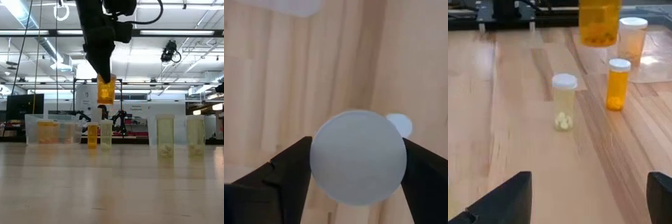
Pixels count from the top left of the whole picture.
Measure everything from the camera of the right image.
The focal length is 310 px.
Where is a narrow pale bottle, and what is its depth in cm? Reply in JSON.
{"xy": [563, 100], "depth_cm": 34.5}
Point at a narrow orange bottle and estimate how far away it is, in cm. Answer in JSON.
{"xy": [617, 85], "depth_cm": 38.9}
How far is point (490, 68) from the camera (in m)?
0.514
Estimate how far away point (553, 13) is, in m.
0.726
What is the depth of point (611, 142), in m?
0.350
